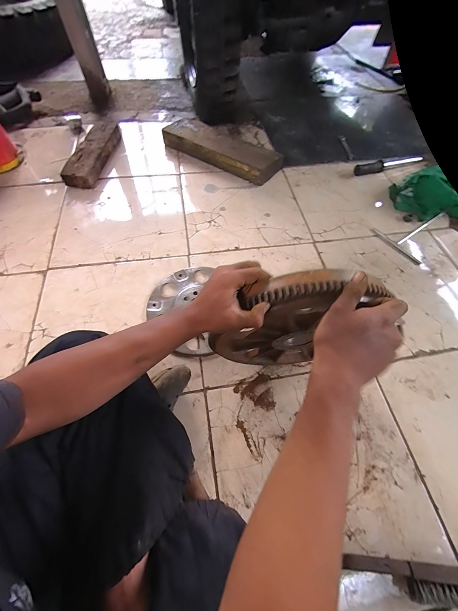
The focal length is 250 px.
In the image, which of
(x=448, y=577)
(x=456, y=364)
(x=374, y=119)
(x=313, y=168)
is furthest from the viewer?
(x=374, y=119)

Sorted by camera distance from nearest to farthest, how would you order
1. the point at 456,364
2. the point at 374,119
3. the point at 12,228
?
1. the point at 456,364
2. the point at 12,228
3. the point at 374,119

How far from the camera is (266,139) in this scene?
1.093 m

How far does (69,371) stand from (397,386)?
0.664 meters

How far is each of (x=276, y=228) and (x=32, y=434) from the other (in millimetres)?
783

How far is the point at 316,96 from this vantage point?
1.323m

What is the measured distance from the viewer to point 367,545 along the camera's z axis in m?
0.448

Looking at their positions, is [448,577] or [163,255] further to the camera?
[163,255]

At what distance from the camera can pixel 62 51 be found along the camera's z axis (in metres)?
1.451

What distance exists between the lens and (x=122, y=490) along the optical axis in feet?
1.163

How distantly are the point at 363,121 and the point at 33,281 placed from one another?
4.840 ft

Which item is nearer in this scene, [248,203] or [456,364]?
[456,364]

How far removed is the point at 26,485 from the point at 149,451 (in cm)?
15.0

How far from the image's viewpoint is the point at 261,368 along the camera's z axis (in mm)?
603

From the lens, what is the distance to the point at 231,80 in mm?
889

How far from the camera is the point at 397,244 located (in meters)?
0.808

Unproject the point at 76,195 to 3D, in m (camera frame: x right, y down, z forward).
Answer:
(-0.544, -0.391, 0.891)

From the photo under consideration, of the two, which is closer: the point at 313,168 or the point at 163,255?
the point at 163,255

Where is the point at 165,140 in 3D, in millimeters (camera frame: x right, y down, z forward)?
(-260, -676, 1024)

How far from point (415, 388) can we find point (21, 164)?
4.902ft

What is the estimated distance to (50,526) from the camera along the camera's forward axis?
1.024ft

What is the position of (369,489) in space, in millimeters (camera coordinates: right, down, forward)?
(276, 359, 489)

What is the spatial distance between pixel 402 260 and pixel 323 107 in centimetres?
101.2
